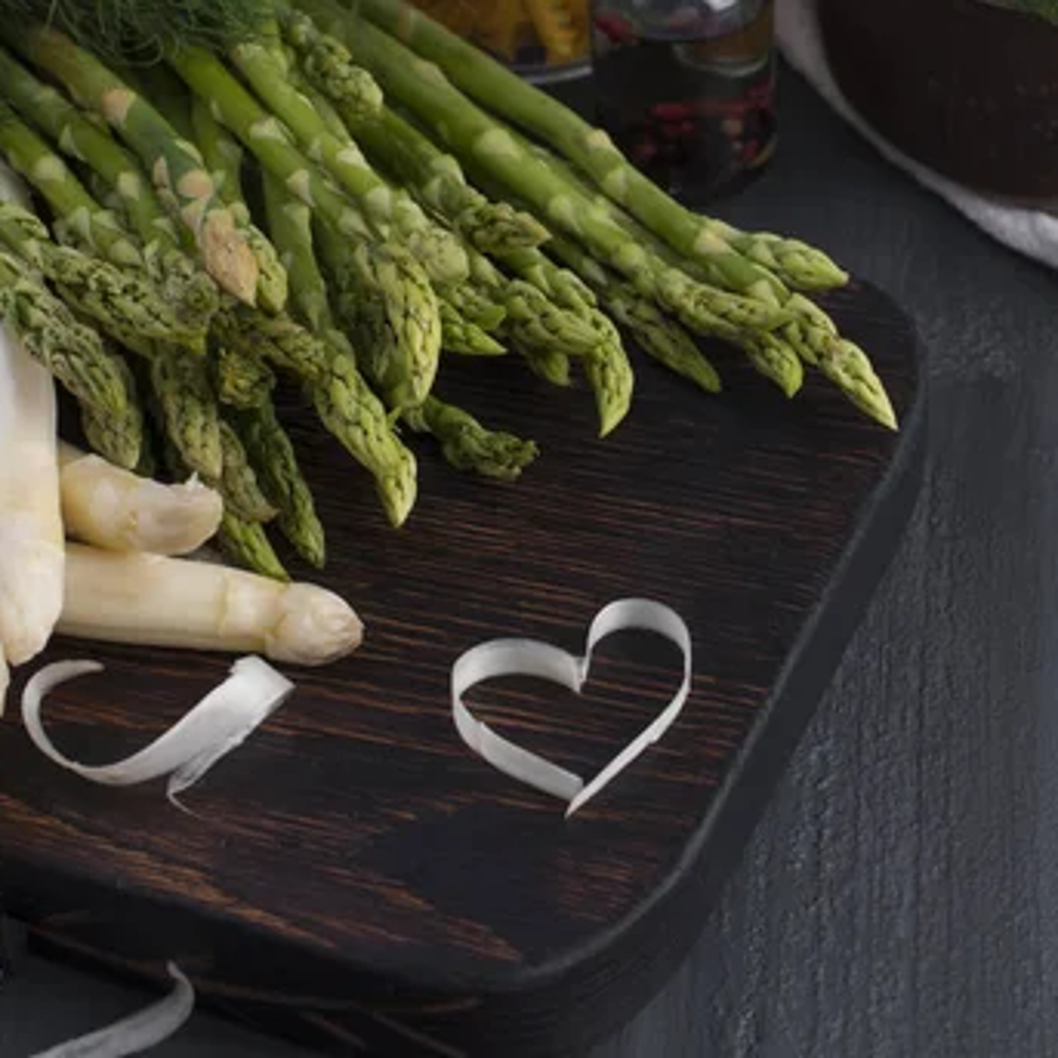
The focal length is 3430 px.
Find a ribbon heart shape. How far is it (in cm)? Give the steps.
Position in the image: (575, 683)
Opposite edges: (467, 744), (689, 636)
Size in pixels = √((689 - 467)² + (744 - 636)²) = 247 px
Actual size ≈ 5.3 cm
Distance from the camera = focal length · actual size / size in pixels = 3430 · 5.3 / 247 = 73.6 cm
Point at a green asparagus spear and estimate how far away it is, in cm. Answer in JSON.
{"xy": [538, 118], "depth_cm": 83.7}
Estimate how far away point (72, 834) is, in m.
0.71
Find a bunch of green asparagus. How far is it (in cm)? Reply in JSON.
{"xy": [316, 254], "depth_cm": 80.3}
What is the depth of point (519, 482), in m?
0.78
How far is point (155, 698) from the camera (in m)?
0.73
